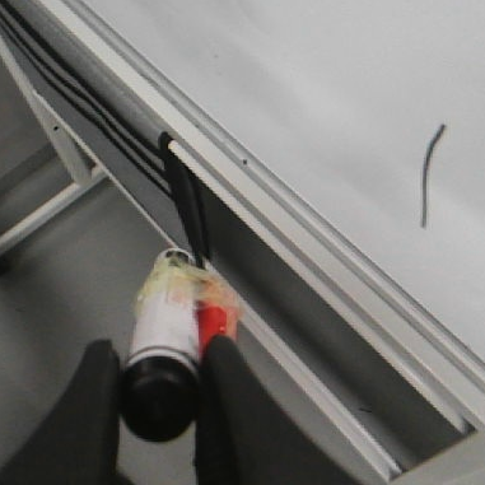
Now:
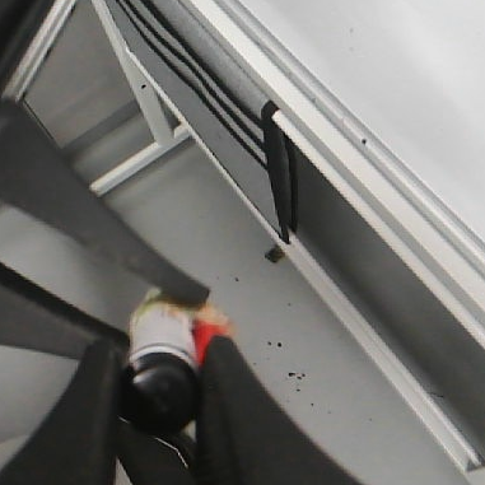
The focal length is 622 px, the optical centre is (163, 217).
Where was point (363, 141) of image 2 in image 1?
[244, 162]
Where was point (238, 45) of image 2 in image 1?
[127, 78]
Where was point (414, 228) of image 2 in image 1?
[301, 242]
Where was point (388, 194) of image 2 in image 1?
[275, 211]
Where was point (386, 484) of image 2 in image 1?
out of view
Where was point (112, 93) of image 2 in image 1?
[27, 137]
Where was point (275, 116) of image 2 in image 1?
[171, 145]
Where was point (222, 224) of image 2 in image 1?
[147, 260]
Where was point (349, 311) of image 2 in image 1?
[267, 333]
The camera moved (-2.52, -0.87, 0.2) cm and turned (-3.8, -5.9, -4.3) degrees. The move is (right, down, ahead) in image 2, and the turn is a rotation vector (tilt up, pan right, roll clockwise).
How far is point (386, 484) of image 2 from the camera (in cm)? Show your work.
Match in image 1: out of view, so can't triangulate
Depth ~ 100.5 cm
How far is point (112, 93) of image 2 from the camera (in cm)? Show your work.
Match in image 1: (27, 137)
Lens distortion: small
With the camera's turn undone = (27, 137) rotated by (3.8, 5.9, 4.3) degrees = (100, 89)
Shift in x = 100 - 112 = -12 px
Pixels from centre = 100 - 163 = -63 px
Depth = (focal length * move right - pixels from centre * move ahead) / shift = (622 * (-2.52) - (-63) * 0.2) / (-12) = (-1567.44 - (-12.6)) / (-12) = -1554.84 / (-12) = 129.6 cm
